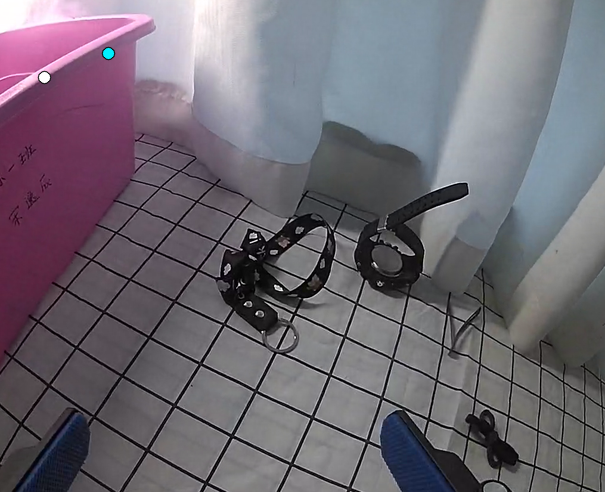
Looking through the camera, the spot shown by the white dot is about one hundred sixty-three millimetres away.
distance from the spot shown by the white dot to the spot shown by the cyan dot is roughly seventy-one millimetres
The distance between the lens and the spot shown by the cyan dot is two hundred nineteen millimetres.
